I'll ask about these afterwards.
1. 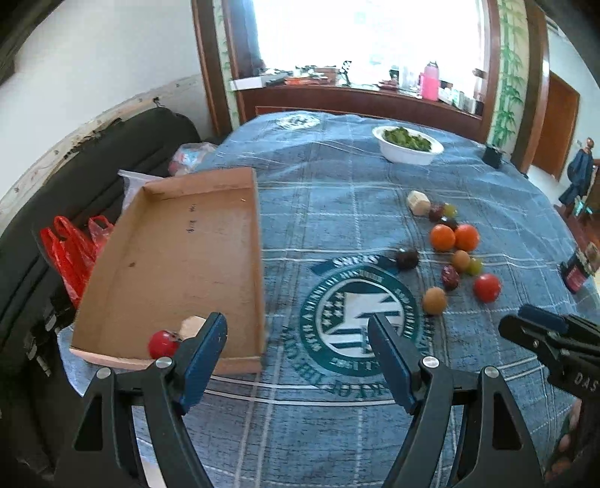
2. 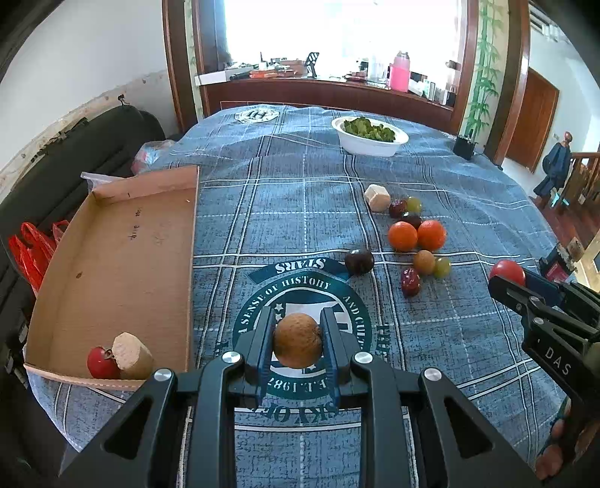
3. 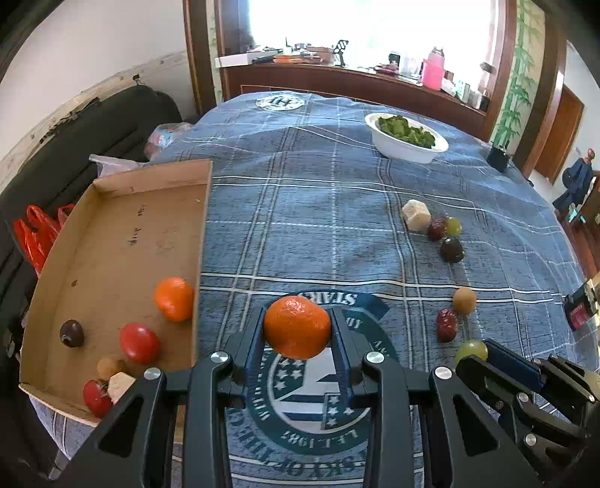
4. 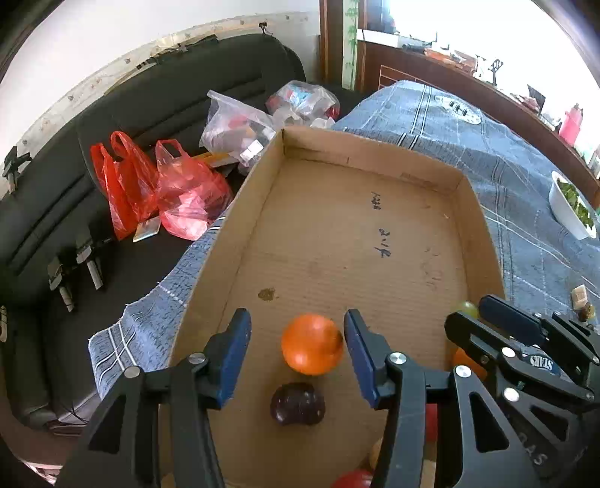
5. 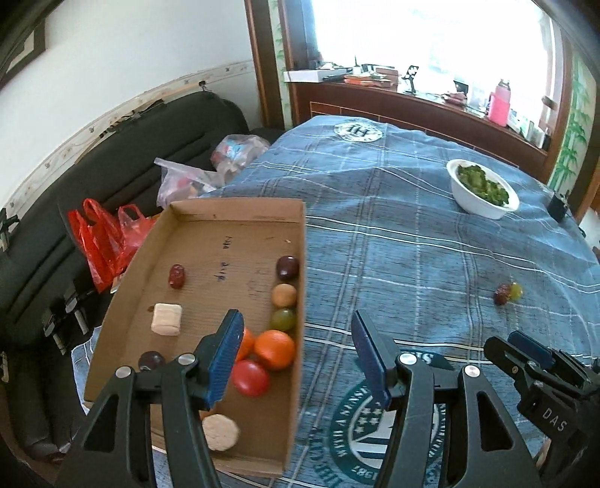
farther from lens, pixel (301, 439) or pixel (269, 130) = pixel (269, 130)
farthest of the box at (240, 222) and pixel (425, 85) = pixel (425, 85)
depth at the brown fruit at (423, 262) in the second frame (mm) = 212
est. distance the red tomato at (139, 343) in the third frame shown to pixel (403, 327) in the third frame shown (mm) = 207
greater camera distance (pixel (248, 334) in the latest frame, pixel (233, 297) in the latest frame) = pixel (233, 297) in the latest frame
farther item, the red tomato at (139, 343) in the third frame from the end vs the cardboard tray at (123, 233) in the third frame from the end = cardboard tray
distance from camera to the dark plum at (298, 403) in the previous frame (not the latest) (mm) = 99
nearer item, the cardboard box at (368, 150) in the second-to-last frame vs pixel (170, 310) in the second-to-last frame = pixel (170, 310) in the second-to-last frame
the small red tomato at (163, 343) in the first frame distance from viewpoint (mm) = 157
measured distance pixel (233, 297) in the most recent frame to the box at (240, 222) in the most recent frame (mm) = 120
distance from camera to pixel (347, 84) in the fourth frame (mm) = 1060
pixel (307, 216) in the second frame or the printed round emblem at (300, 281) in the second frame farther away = pixel (307, 216) in the second frame
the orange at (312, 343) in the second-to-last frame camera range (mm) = 106
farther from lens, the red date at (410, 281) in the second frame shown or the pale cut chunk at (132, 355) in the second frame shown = red date
